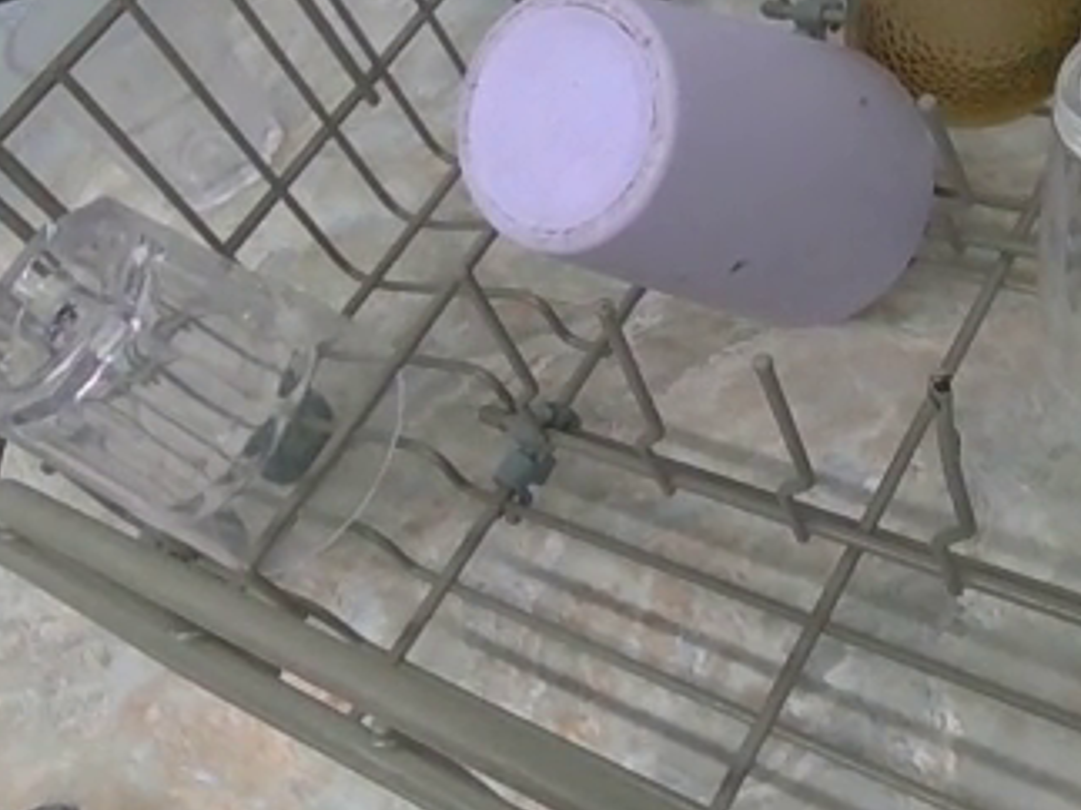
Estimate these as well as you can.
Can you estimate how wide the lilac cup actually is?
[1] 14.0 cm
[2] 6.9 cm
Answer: 2
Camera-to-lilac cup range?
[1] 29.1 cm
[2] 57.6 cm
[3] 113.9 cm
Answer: 1
